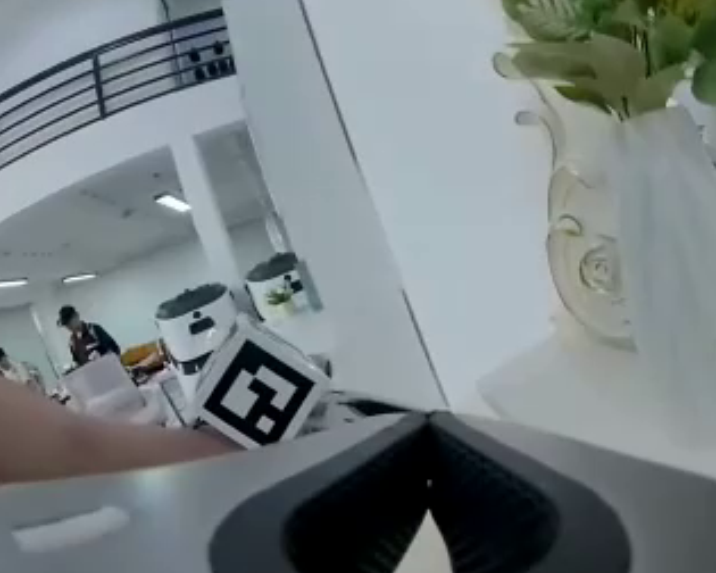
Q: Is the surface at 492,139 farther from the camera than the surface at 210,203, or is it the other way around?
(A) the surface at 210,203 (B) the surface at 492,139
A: (A) the surface at 210,203
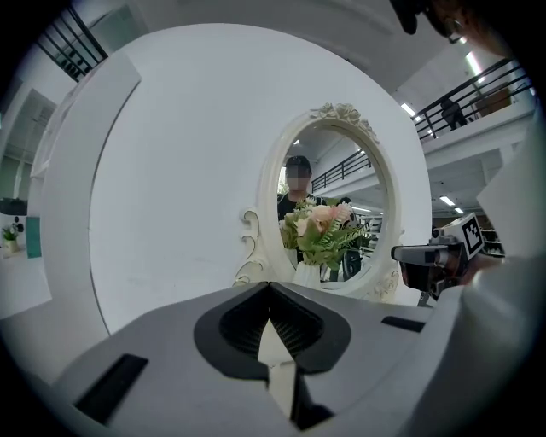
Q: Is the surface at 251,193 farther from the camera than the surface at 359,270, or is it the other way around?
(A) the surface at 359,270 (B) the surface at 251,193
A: (A) the surface at 359,270
